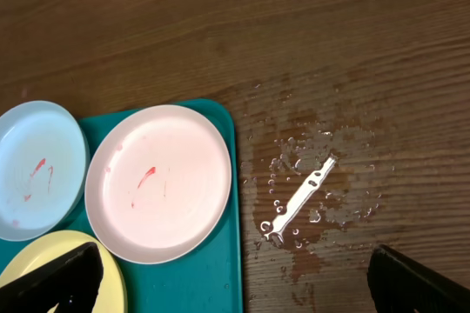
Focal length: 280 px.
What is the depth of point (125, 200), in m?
0.35
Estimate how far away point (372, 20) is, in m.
0.34
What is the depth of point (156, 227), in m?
0.33
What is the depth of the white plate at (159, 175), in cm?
33.0
